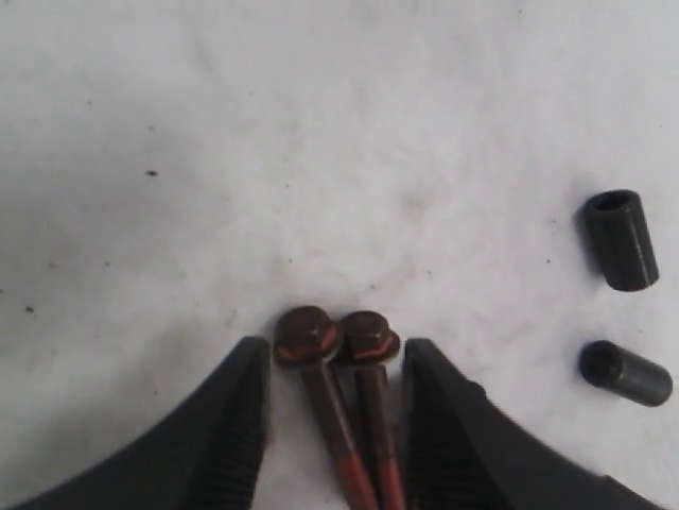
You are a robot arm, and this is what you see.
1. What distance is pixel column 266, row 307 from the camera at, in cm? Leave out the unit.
14.7
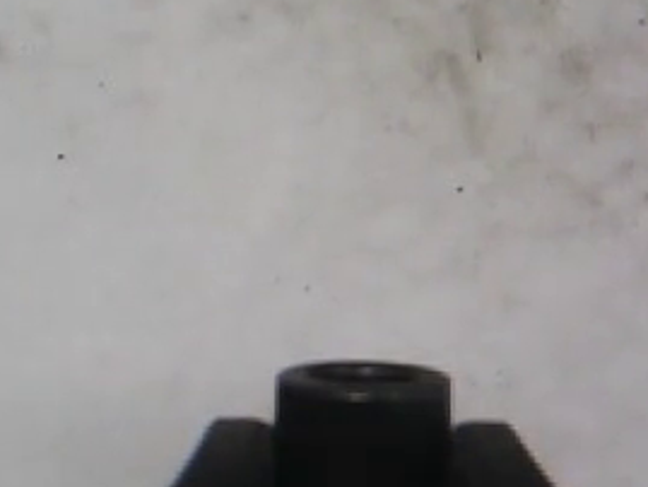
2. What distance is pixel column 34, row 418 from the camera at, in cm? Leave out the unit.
30.8
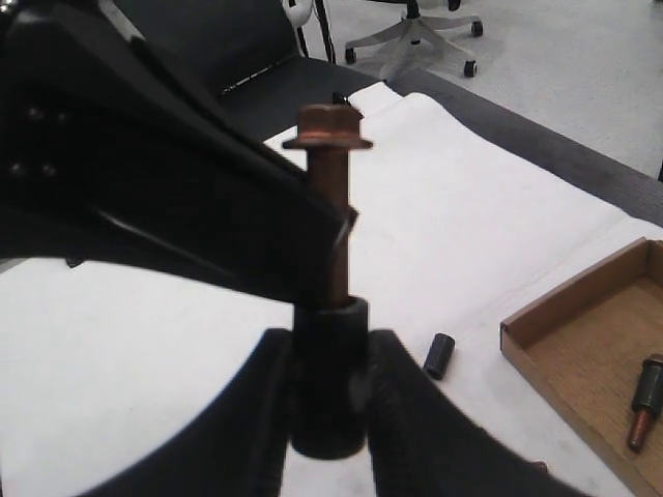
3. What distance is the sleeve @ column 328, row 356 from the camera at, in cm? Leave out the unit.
10.7
